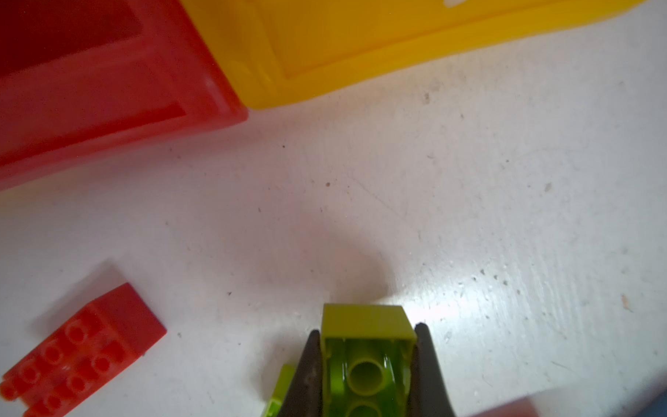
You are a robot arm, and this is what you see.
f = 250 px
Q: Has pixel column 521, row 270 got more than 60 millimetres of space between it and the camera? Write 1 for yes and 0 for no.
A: 1
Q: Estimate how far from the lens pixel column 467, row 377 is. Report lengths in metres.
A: Approximately 0.120 metres
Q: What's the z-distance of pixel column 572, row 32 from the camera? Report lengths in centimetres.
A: Approximately 9.3 centimetres
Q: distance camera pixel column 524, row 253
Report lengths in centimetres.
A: Approximately 10.8 centimetres
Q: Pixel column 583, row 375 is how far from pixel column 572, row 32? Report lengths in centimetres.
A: Approximately 14.1 centimetres
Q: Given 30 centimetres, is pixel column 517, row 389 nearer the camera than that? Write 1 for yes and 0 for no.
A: 1
